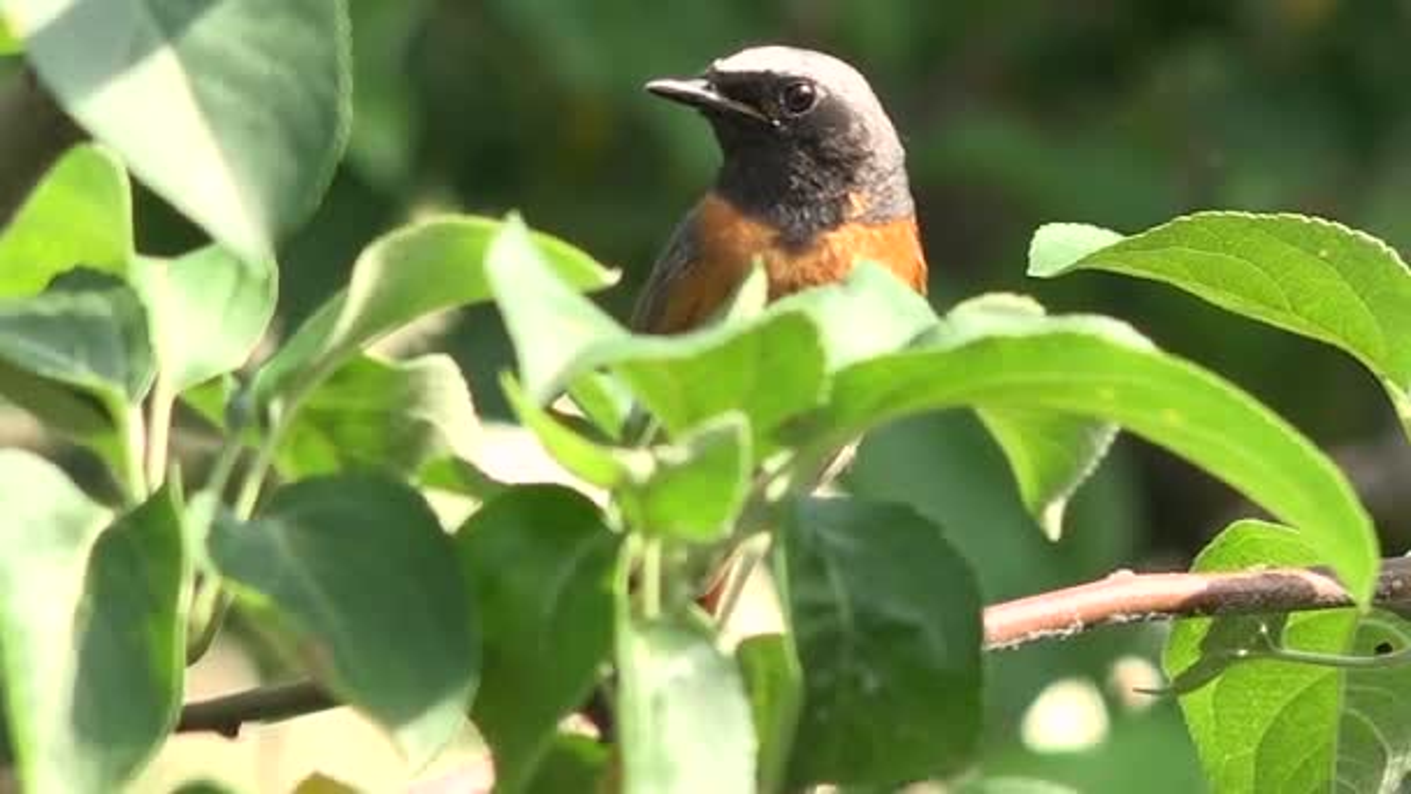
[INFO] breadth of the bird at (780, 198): 4.9 cm.
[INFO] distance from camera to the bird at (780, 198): 74.6 cm.
